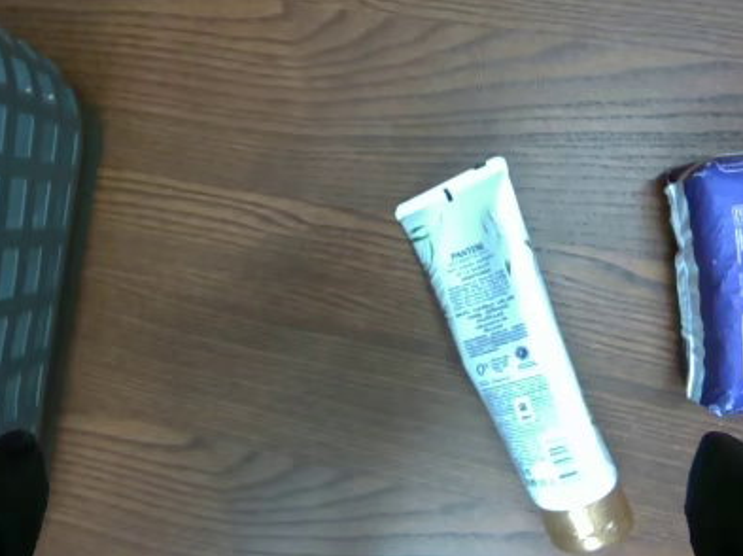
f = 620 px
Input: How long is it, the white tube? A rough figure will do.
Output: It's 214 mm long.
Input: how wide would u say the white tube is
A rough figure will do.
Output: About 54 mm, judging by the image.
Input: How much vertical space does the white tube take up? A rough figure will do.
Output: It stands 47 mm high.
